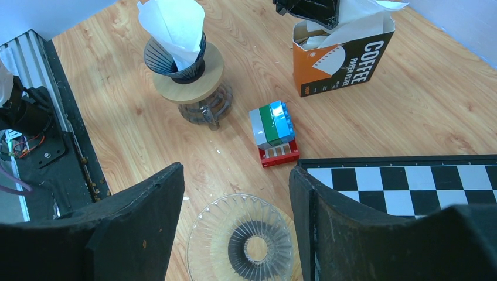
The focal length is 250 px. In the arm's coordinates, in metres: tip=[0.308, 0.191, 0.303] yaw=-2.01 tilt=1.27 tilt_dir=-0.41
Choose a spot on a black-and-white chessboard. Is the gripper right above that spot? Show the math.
Black-and-white chessboard: pixel (409, 187)
Spot straight below the gripper: (255, 203)
Gap right in the image ≈ 0.217 m
Gap up in the image ≈ 0.034 m
Image right, in the arm's axes = (cos(yaw), sin(yaw)) = (cos(-2.01), sin(-2.01)) = (-0.425, -0.905)
Image up, in the arm's axes = (-sin(yaw), cos(yaw)) = (0.905, -0.425)
Move = gap right × image right + gap up × image up = 0.217 × (-0.425, -0.905) + 0.034 × (0.905, -0.425) = (-0.061, -0.211) m
Target = tip + move = (0.308, 0.191) + (-0.061, -0.211) = (0.247, -0.020) m
Length of the move = √((-0.061)² + (-0.211)²) = 0.220 m
Lined up (within 0.02 m)? 0.220 ≥ 0.02, so no
